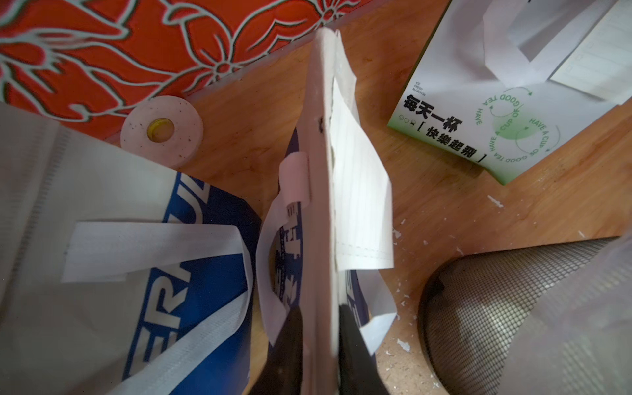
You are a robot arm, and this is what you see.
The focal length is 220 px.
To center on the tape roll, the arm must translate left.
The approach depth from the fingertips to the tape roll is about 0.297m.
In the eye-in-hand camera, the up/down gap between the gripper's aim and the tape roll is 0.006m up.
